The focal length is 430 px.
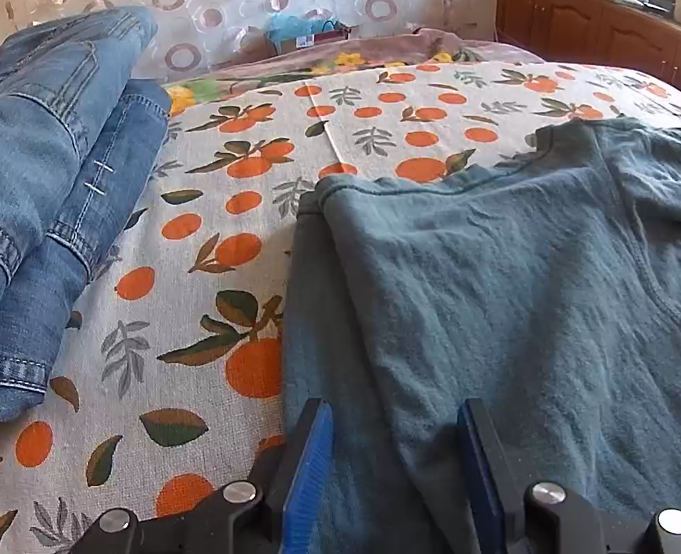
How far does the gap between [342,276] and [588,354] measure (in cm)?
9.2

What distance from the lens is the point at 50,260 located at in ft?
0.495

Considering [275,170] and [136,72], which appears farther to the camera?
[136,72]

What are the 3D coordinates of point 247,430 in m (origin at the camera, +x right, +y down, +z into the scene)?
(-0.030, 0.047, 0.127)

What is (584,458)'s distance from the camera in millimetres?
98

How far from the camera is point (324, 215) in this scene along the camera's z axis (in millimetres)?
181

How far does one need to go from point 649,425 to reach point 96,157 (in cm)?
27.4

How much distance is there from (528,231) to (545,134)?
0.309 ft

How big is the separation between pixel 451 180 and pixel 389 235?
0.209ft

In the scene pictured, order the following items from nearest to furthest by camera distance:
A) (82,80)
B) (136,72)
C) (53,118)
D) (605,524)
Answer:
1. (605,524)
2. (53,118)
3. (82,80)
4. (136,72)

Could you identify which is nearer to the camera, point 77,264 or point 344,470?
point 344,470

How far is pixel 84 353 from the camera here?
0.508 feet

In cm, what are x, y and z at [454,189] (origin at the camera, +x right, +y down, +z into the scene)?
(5.3, -4.2, 19.5)

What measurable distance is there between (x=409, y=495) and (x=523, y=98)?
0.982 ft

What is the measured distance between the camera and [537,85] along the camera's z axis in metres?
0.314

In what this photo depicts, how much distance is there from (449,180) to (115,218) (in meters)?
0.170

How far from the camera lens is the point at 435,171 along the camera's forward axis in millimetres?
220

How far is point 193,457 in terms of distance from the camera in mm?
122

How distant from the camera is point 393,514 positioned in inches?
3.93

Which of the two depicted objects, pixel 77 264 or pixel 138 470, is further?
pixel 77 264

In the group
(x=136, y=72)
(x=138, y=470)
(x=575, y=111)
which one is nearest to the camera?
(x=138, y=470)

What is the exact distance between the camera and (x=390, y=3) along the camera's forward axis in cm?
172.2

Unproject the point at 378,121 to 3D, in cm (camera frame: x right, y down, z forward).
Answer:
(2.3, -10.2, 26.8)
